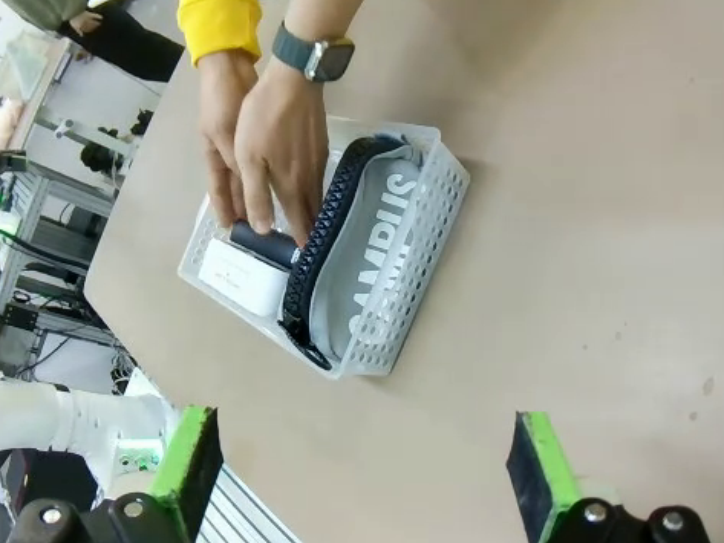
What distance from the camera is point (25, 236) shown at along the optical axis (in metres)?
1.886

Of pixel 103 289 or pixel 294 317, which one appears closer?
pixel 294 317

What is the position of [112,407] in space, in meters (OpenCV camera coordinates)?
(-0.418, 0.234, 0.852)

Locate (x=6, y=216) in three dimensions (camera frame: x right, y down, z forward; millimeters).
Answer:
(-1447, -216, 1933)

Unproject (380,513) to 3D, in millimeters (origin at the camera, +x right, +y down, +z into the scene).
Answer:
(18, 209, 448)

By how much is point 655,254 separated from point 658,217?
28mm

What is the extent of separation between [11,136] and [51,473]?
133.7 cm

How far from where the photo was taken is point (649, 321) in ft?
1.156

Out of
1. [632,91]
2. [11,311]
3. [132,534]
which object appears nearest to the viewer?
[132,534]

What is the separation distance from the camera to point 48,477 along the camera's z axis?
1780 millimetres

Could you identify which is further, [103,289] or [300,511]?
[103,289]

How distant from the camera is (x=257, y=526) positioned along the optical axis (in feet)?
2.364

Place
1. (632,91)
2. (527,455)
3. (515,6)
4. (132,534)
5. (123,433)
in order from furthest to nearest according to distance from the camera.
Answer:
(123,433), (515,6), (632,91), (527,455), (132,534)

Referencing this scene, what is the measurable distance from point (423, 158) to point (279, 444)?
0.317m

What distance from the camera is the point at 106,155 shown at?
2.597 metres

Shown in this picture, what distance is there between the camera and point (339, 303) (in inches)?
17.26

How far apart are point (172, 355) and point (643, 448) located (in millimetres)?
583

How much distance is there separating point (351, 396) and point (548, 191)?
9.92 inches

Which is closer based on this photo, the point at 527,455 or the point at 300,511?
the point at 527,455

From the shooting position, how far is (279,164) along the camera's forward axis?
43.4 cm

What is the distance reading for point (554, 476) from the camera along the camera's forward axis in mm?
110

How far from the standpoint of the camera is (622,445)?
342 millimetres

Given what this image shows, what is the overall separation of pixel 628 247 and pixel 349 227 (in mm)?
214
